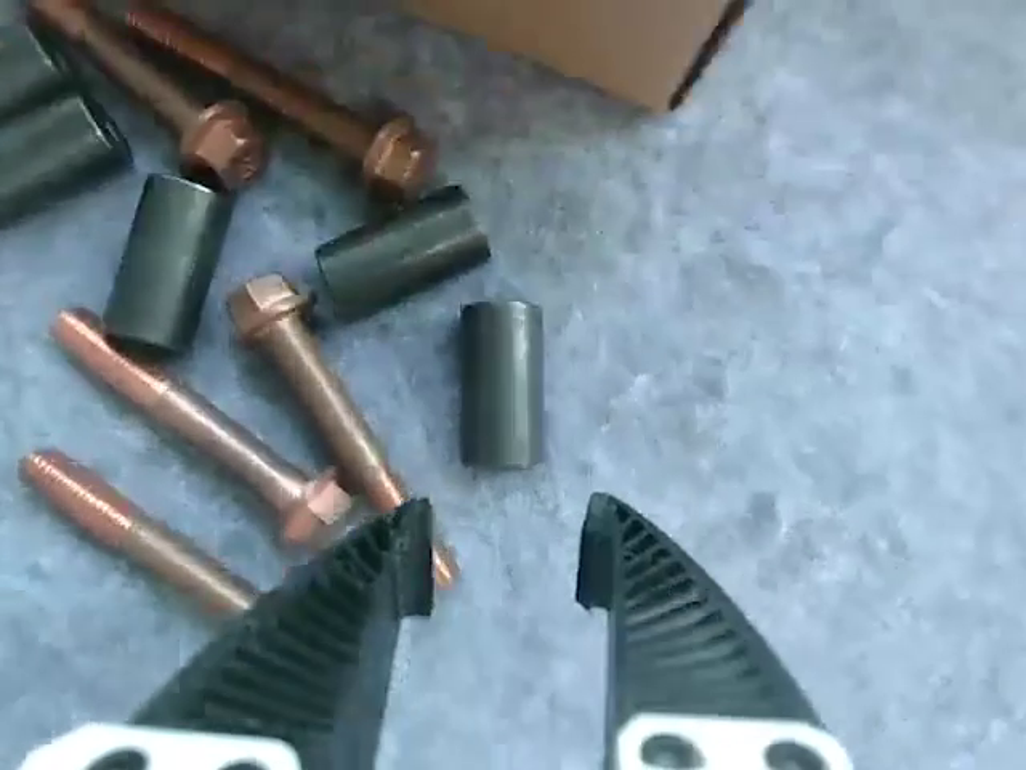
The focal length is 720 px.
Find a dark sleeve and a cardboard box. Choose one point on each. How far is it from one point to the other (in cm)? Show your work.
Dark sleeve: pixel (502, 385), depth ~ 15.5 cm
Cardboard box: pixel (561, 31), depth ~ 15.3 cm
Gap in the image plane ~ 7.6 cm
Depth gap = 15.5 - 15.3 = 0.2 cm
Total distance = sqrt(gap in the image plane**2 + depth gap**2) = sqrt(7.6**2 + 0.2**2) = 7.6 cm
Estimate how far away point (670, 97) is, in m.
0.160
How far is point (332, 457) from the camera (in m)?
0.159
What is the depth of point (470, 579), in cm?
16.0
